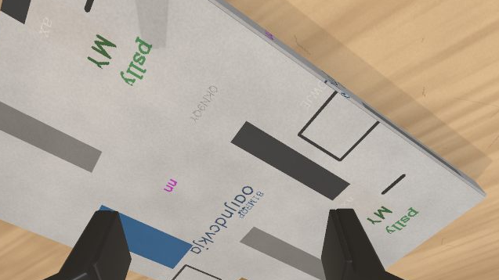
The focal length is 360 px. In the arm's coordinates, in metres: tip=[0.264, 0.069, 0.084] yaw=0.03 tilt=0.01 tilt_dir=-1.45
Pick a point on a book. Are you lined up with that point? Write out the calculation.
Book: pixel (192, 145)
Going straight down, the gripper lands at: (228, 156)
Gap right in the picture: about -0.014 m
Gap up in the picture: about 0.005 m
Picture right, in the arm's axes = (cos(yaw), sin(yaw)) = (cos(0.03), sin(0.03)) = (1.000, 0.030)
Picture up, in the arm's axes = (-sin(yaw), cos(yaw)) = (-0.030, 1.000)
Move = gap right * picture right + gap up * picture up = -0.014 * (1.000, 0.030) + 0.005 * (-0.030, 1.000) = (-0.014, 0.005) m
Target = tip + move = (0.264, 0.069) + (-0.014, 0.005) = (0.250, 0.074) m
Length of the move = sqrt((-0.014)^2 + 0.005^2) = 0.015 m
Lined up (within 0.02 m)? 0.015 < 0.02, so yes
